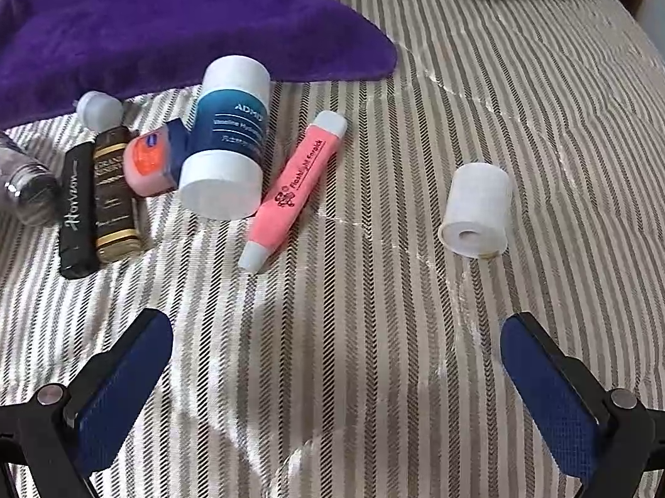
Prompt: If you reflected this image in a mirror held along its side edge, would the reflection show the white cap @ (x=219, y=184) to the left or right of the small white cylinder @ (x=478, y=212)?
Response: right

Prompt: If the robot visits the white cap @ (x=219, y=184) first and then the small white cylinder @ (x=478, y=212), which way does it travel between them, right or left?
Response: right

